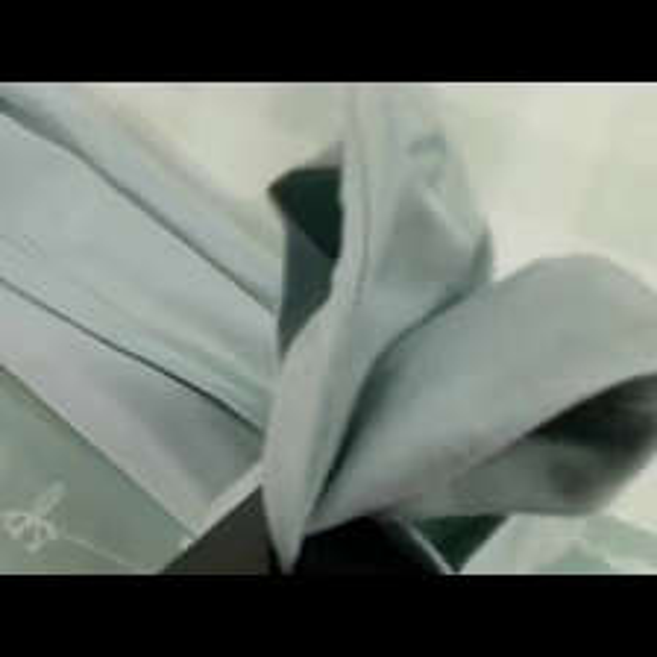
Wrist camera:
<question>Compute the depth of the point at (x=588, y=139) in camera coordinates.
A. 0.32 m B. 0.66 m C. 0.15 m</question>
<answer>A</answer>
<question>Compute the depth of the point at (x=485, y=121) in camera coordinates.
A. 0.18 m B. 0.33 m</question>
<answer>B</answer>
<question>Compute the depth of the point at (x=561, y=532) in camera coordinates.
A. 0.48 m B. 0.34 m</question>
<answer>B</answer>
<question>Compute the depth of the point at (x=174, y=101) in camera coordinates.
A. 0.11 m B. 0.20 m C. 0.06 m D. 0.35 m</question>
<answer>D</answer>
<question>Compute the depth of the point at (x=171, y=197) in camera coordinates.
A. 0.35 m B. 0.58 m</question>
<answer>A</answer>
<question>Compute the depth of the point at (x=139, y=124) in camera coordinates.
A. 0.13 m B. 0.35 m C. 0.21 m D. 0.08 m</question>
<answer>B</answer>
